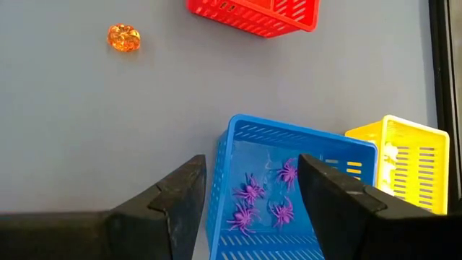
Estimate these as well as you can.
To pick up the orange pumpkin, how wide is it across?
A. 9.0 centimetres
B. 17.5 centimetres
C. 4.6 centimetres
D. 2.4 centimetres
-> D
For this image, determine the depth of the blue basket located at x=293, y=141.
A. 21.6 centimetres
B. 6.6 centimetres
C. 39.3 centimetres
D. 11.9 centimetres
-> A
Tell me how far into the scene the orange pumpkin sits, measured from the camera.
A. 18.0 centimetres
B. 11.9 centimetres
C. 27.1 centimetres
-> A
The red basket located at x=254, y=14 — depth?
A. 10.2 centimetres
B. 19.1 centimetres
C. 5.4 centimetres
D. 2.9 centimetres
-> B
